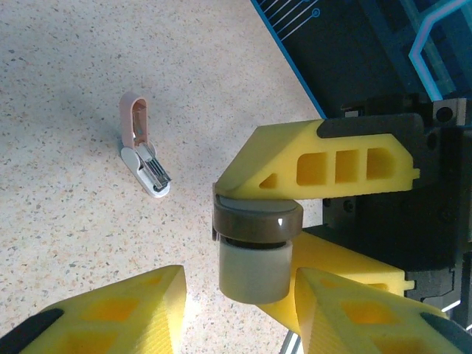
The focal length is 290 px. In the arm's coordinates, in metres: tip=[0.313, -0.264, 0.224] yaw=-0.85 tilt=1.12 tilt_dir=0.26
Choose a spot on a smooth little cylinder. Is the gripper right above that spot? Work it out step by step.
Smooth little cylinder: pixel (254, 254)
Spot straight below the gripper: (239, 282)
Offset right in the picture ~ -0.007 m (as if seen from straight overhead; perspective puts the point's pixel right of the landing spot)
Offset up in the picture ~ 0.006 m
Picture right, in the arm's axes = (cos(yaw), sin(yaw)) = (cos(-0.85), sin(-0.85)) = (0.660, -0.751)
Picture up, in the arm's axes = (-sin(yaw), cos(yaw)) = (0.751, 0.660)
Move = offset right * picture right + offset up * picture up = -0.007 * (0.660, -0.751) + 0.006 * (0.751, 0.660) = (0.000, 0.009) m
Target = tip + move = (0.313, -0.264) + (0.000, 0.009) = (0.313, -0.255) m
Length of the move = sqrt(0.000**2 + 0.009**2) = 0.009 m
Lined up (within 0.02 m)? 0.009 < 0.02, so yes
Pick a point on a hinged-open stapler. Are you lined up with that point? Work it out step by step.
Hinged-open stapler: pixel (144, 151)
Spot straight below the gripper: (239, 282)
Offset right in the picture ~ 0.031 m (as if seen from straight overhead; perspective puts the point's pixel left of the landing spot)
Offset up in the picture ~ 0.147 m
Picture right, in the arm's axes = (cos(yaw), sin(yaw)) = (cos(-0.85), sin(-0.85)) = (0.660, -0.751)
Picture up, in the arm's axes = (-sin(yaw), cos(yaw)) = (0.751, 0.660)
Move = offset right * picture right + offset up * picture up = 0.031 * (0.660, -0.751) + 0.147 * (0.751, 0.660) = (0.131, 0.074) m
Target = tip + move = (0.313, -0.264) + (0.131, 0.074) = (0.444, -0.190) m
Length of the move = sqrt(0.131**2 + 0.074**2) = 0.150 m
Lined up (within 0.02 m)? 0.150 >= 0.02, so no
